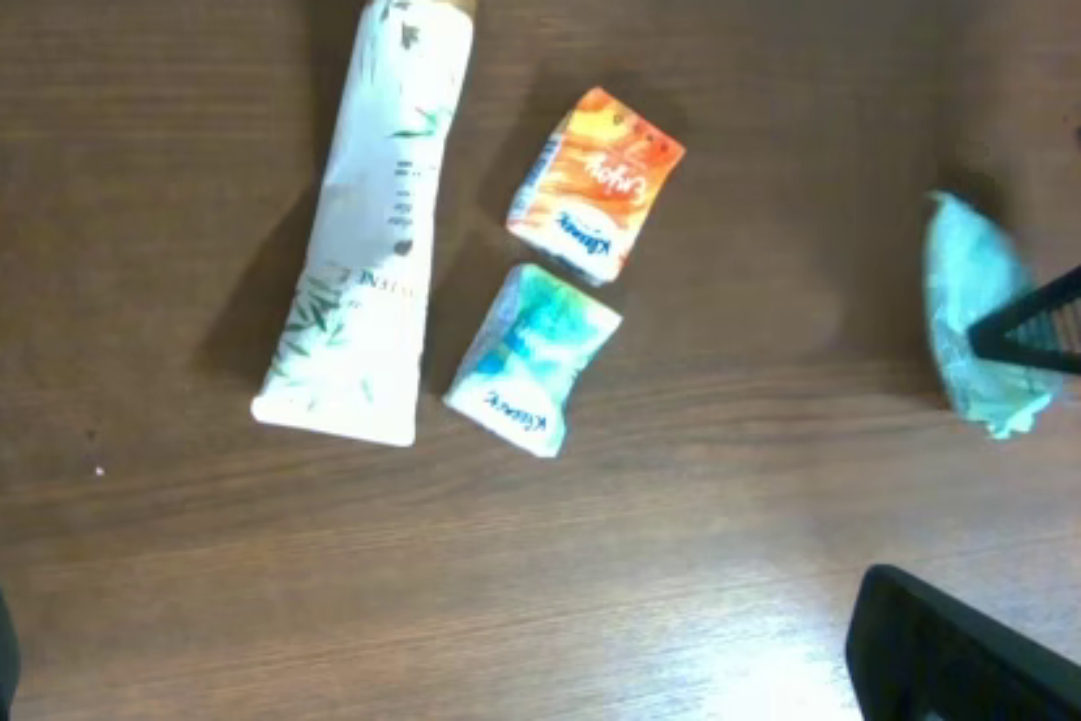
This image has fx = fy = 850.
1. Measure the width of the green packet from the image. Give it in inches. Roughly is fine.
2 inches
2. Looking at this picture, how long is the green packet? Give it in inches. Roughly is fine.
3 inches
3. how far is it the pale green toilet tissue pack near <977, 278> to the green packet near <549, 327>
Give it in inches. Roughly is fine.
9 inches
